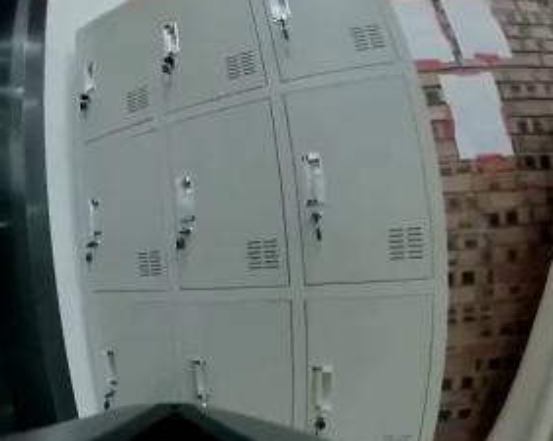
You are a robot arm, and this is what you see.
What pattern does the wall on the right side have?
A brick pattern
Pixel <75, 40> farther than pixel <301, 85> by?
4.0 inches
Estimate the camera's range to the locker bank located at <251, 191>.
25.9 inches
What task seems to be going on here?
Possibly opening or closing a locker
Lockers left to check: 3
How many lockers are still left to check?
3 lockers
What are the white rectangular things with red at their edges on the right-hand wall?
They look like sheets of paper stuck up with red tape.
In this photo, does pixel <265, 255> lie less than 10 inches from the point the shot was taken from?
Nope
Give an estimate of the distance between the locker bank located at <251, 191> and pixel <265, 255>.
5.7 inches
